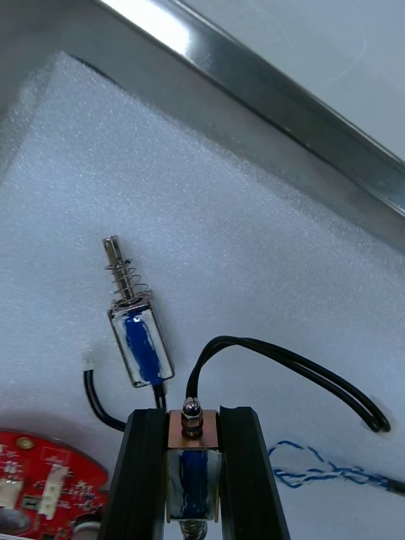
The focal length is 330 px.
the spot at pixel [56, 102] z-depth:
4.3 inches
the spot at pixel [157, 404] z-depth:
5.2 inches
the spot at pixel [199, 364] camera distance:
5.2 inches
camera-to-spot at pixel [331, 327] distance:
5.3 inches
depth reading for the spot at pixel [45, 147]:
4.4 inches
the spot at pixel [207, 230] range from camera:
4.8 inches
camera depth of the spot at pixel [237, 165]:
4.6 inches
